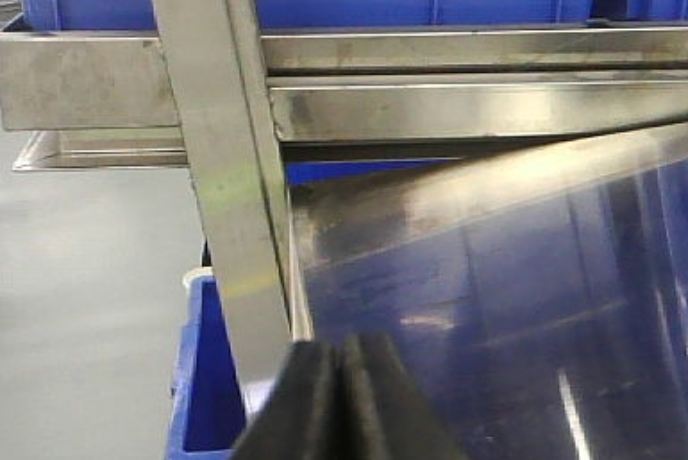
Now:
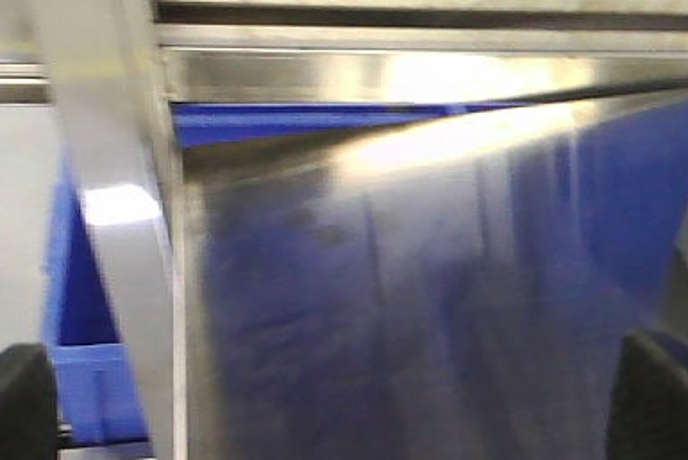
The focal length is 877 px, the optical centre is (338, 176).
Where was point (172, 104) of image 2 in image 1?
[281, 145]
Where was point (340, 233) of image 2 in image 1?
[435, 220]
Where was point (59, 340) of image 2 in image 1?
[184, 445]
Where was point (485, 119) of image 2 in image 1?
[567, 144]
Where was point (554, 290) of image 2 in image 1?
[643, 236]
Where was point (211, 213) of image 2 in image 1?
[318, 219]
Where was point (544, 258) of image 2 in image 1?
[630, 218]
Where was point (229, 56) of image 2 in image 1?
[330, 96]
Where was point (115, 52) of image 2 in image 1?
[234, 91]
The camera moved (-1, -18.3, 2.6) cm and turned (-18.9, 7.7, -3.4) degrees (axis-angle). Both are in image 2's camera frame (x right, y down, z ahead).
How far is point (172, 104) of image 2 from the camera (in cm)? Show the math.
Match in image 1: (281, 145)
Lens distortion: small
Without the rotation = (281, 145) rotated by (18.9, -7.7, 3.4) degrees = (163, -171)
Disparity in y = -171 − 104 = -275 px
Pixels from centre = -171 − 176 = -347 px
Depth = (focal length × move down − pixels from centre × move ahead) / disparity = (877 × (-18.3) − (-347) × 2.6) / (-275) = (-16049.1 − (-902.2)) / (-275) = -15146.9 / (-275) = 55.1 cm
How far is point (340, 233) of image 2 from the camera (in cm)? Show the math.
Match in image 1: (435, 220)
Lens distortion: small
Without the rotation = (435, 220) rotated by (18.9, -7.7, 3.4) degrees = (323, -73)
Disparity in y = -73 − 233 = -306 px
Pixels from centre = -73 − 176 = -249 px
Depth = (focal length × move down − pixels from centre × move ahead) / disparity = (877 × (-18.3) − (-249) × 2.6) / (-306) = (-16049.1 − (-647.4)) / (-306) = -15401.7 / (-306) = 50.3 cm
